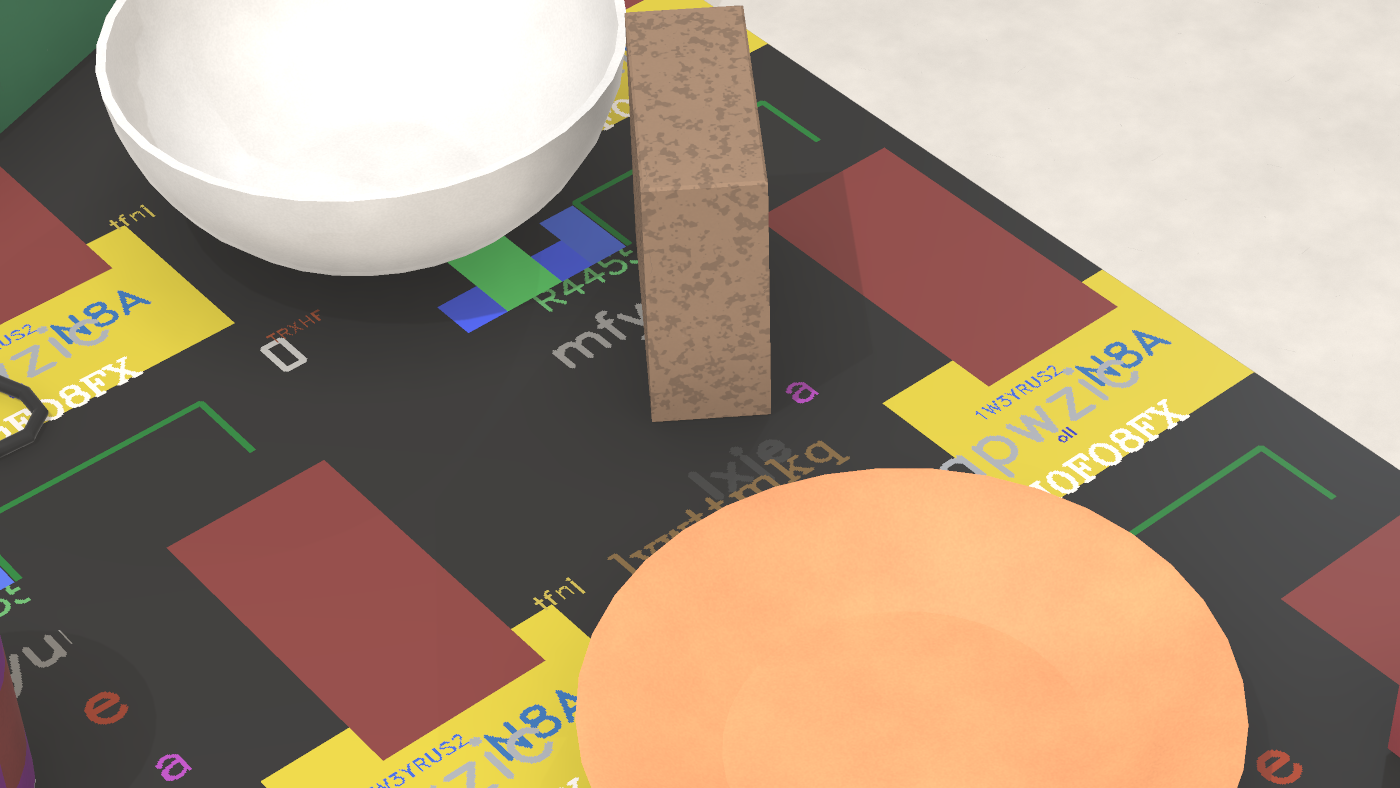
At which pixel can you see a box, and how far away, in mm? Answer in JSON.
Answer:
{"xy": [699, 213], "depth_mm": 864}

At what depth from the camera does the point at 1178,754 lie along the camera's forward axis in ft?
2.622

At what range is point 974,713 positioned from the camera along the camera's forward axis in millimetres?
825

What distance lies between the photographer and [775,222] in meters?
0.984

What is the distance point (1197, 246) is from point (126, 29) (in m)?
1.535

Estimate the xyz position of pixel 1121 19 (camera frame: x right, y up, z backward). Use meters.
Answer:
(0.354, 0.315, -2.622)

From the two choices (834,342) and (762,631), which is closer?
(762,631)

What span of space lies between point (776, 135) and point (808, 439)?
0.474 feet

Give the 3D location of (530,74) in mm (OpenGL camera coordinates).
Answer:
(-55, 104, -1012)

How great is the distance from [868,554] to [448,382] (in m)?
0.150

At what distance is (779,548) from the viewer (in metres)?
0.856

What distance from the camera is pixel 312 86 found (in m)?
1.024

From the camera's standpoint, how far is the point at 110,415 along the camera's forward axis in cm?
92.5

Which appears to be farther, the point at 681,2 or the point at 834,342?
the point at 681,2

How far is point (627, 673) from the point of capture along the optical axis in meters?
0.820

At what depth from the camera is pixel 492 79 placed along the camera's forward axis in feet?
3.346

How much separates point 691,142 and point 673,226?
0.082 feet

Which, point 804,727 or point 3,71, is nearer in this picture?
point 804,727
